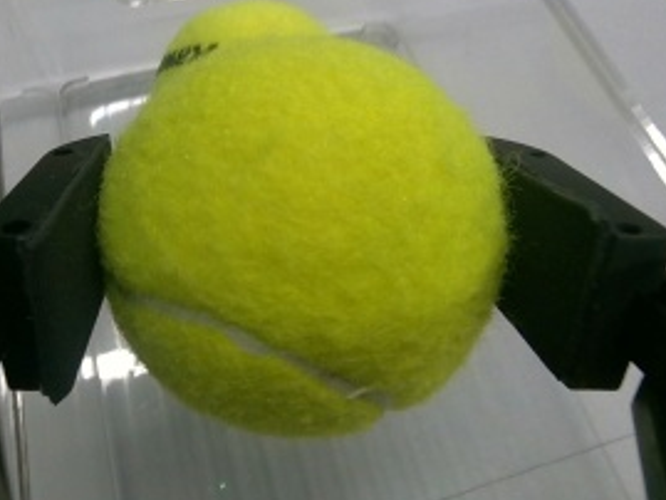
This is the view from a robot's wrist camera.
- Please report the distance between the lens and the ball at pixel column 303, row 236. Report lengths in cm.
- 7.6 cm.
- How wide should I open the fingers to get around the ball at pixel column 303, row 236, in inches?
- 2.7 in.
